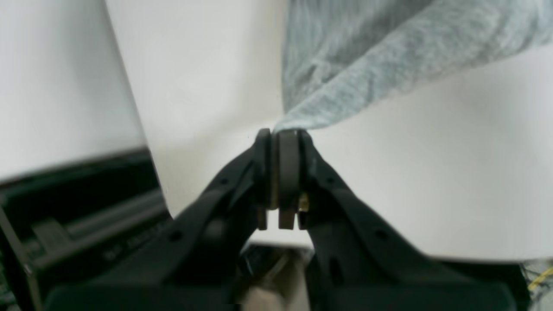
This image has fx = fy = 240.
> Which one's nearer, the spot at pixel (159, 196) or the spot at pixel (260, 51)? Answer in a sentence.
Comparing the spot at pixel (159, 196) with the spot at pixel (260, 51), the nearer to the camera is the spot at pixel (260, 51).
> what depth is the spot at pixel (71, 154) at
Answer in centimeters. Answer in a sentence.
From the lens, the spot at pixel (71, 154) is about 41.5 cm away.
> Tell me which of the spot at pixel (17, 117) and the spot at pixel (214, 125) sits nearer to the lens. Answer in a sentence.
In the comparison between the spot at pixel (17, 117) and the spot at pixel (214, 125), the closer to the camera is the spot at pixel (214, 125).
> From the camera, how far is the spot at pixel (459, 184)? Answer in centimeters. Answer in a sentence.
The z-distance from the camera to the spot at pixel (459, 184) is 17.3 cm.
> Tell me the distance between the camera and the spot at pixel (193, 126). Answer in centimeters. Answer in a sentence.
Along the camera's viewing axis, the spot at pixel (193, 126) is 27.6 cm out.
